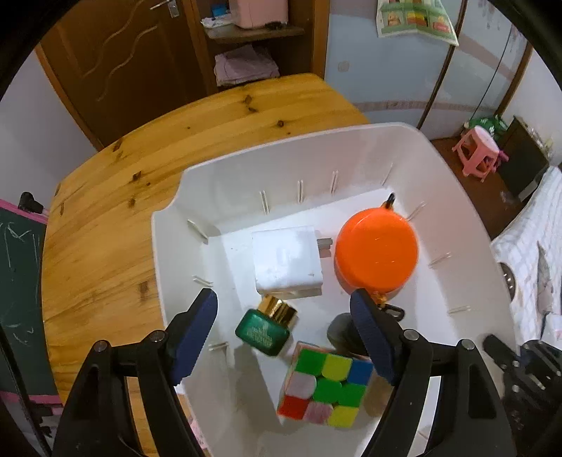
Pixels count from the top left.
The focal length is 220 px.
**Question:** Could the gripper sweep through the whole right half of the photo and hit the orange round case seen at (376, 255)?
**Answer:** yes

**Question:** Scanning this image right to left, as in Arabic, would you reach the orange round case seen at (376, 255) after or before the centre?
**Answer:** before

